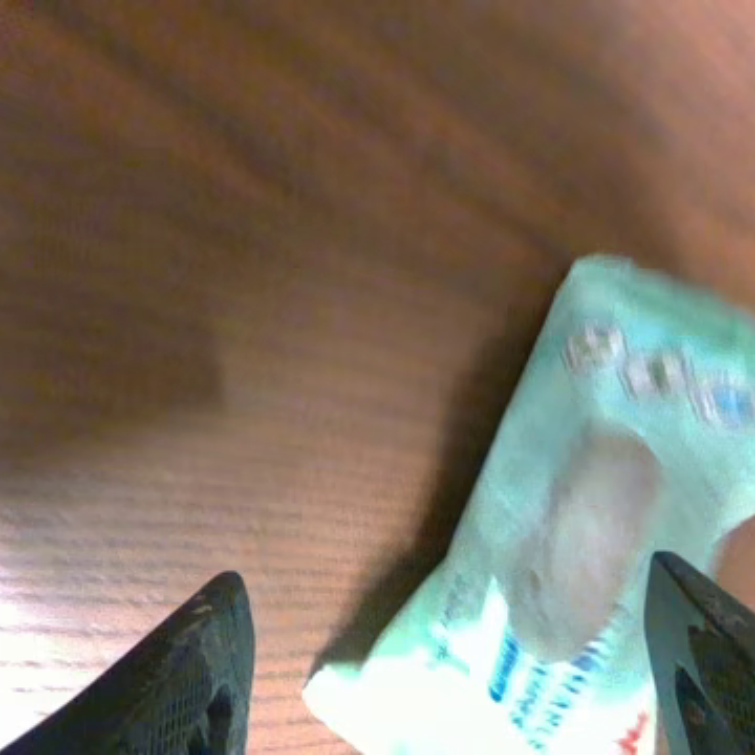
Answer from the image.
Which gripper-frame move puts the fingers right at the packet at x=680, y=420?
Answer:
0.052 m right, 0.004 m up and 0.053 m forward.
